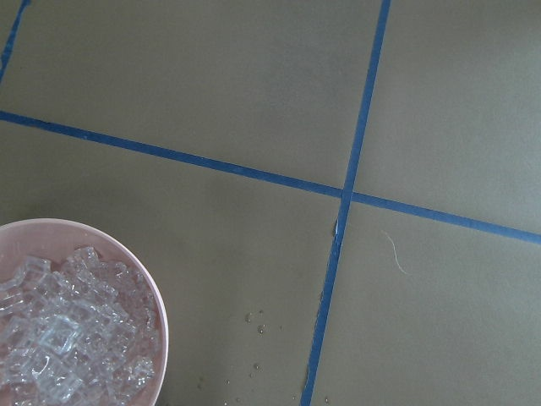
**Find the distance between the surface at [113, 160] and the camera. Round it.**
0.42m

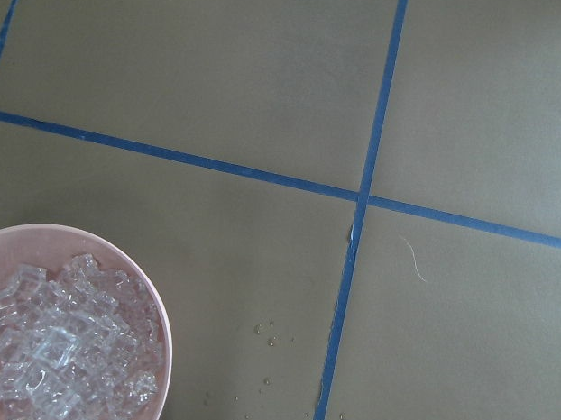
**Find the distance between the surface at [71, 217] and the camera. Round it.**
0.41m

